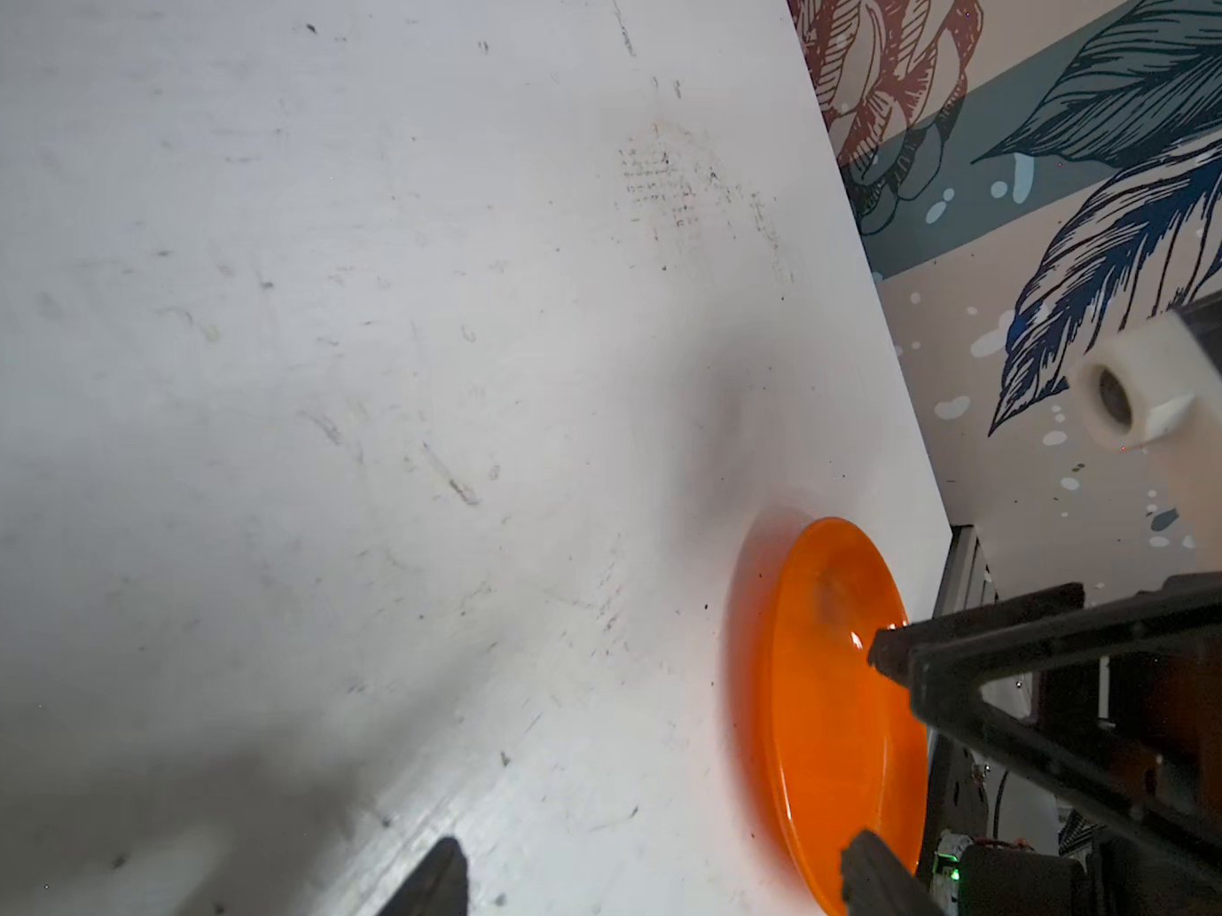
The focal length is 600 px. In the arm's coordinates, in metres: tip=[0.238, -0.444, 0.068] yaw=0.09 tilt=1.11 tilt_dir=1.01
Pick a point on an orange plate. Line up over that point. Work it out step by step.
Orange plate: at (843, 737)
Where the gripper would land: (460, 827)
Error right in the picture ~ 0.183 m
Error up in the picture ~ 0.017 m
Picture right, in the arm's axes = (cos(yaw), sin(yaw)) = (cos(0.09), sin(0.09)) = (0.996, 0.090)
Picture up, in the arm's axes = (-sin(yaw), cos(yaw)) = (-0.090, 0.996)
Move = error right * picture right + error up * picture up = 0.183 * (0.996, 0.090) + 0.017 * (-0.090, 0.996) = (0.181, 0.033) m
New position = tip + move = (0.238, -0.444) + (0.181, 0.033) = (0.419, -0.411) m
Distance to move = sqrt(0.181**2 + 0.033**2) = 0.184 m
Lined up to begin with (within 0.02 m)? 0.184 >= 0.02, so no
